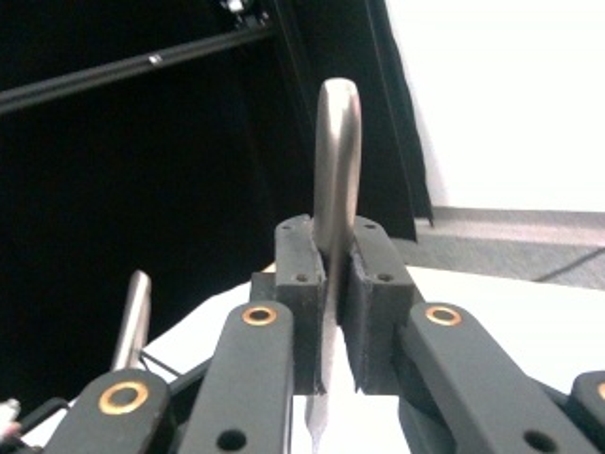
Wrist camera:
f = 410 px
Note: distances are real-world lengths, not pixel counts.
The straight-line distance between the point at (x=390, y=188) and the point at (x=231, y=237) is sixty-two centimetres.
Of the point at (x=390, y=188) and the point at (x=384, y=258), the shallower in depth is the point at (x=384, y=258).
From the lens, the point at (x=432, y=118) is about one hundred eighty-six centimetres away.
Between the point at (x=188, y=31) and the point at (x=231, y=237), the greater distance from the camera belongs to the point at (x=231, y=237).
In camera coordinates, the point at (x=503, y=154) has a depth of one hundred seventy-four centimetres.
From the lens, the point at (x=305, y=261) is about eight centimetres away.
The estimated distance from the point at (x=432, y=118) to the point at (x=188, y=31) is one hundred eleven centimetres.
